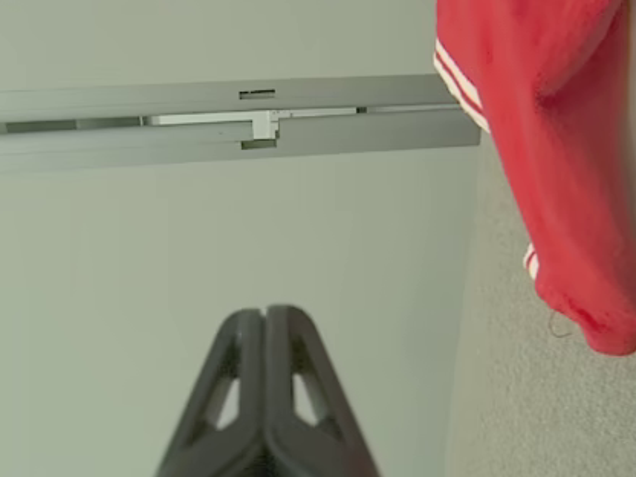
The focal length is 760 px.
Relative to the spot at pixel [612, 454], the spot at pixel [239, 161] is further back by 15 in.
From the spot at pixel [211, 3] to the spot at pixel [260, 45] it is 2 in.
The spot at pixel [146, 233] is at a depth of 26 in.
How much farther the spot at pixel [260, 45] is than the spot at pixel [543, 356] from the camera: 11 in.
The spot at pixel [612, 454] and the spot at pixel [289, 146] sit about 16 in from each other.
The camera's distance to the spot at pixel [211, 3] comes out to 23 in.
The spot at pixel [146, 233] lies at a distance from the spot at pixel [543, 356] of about 17 in.
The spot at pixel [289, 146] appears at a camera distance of 25 in.
